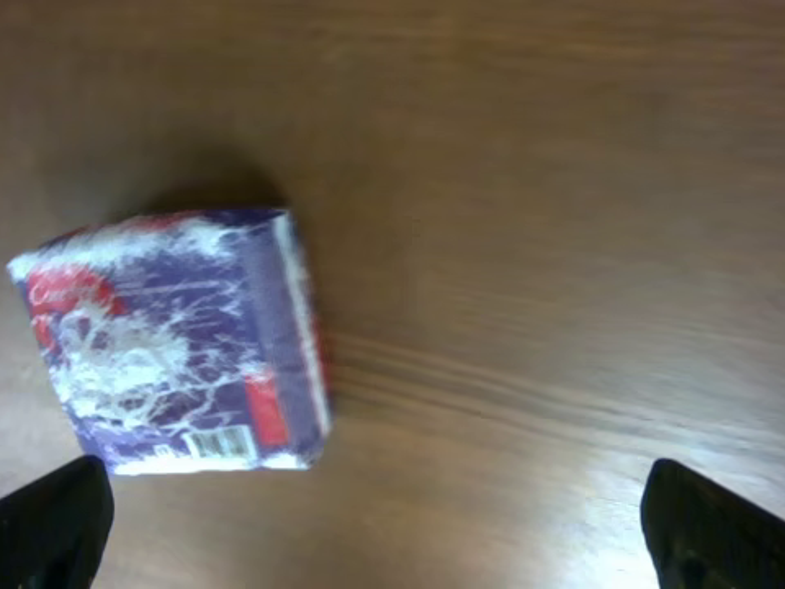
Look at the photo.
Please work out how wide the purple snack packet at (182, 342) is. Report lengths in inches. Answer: 4.9 inches
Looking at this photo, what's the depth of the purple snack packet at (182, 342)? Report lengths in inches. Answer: 9.1 inches
